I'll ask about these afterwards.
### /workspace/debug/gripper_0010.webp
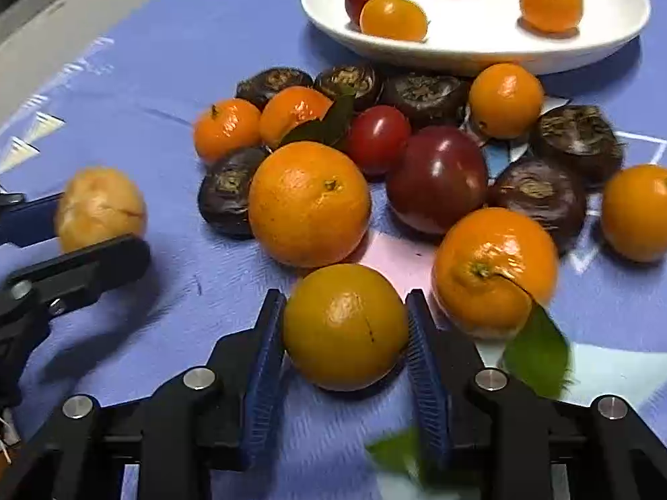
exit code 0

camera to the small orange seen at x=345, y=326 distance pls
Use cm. 10.5 cm
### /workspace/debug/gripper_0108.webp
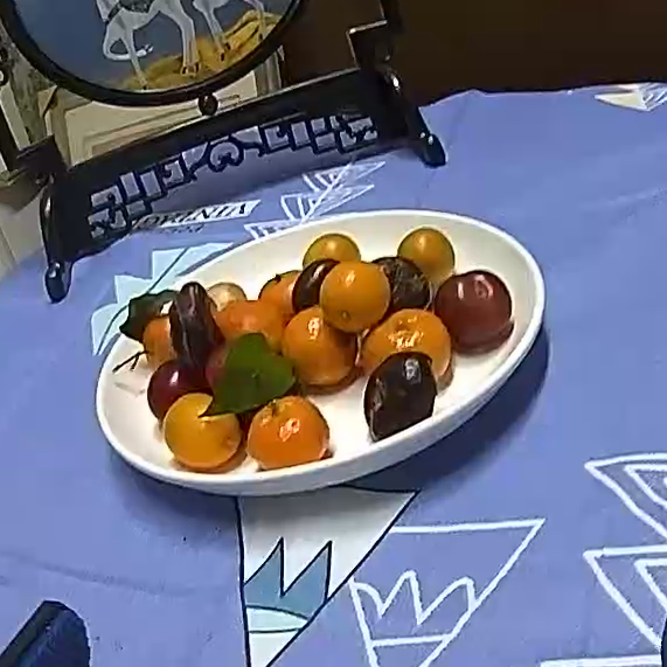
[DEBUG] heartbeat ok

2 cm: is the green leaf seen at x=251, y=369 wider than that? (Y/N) Y
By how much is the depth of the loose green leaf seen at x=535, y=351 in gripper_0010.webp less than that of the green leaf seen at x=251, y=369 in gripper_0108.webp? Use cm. 24.3 cm
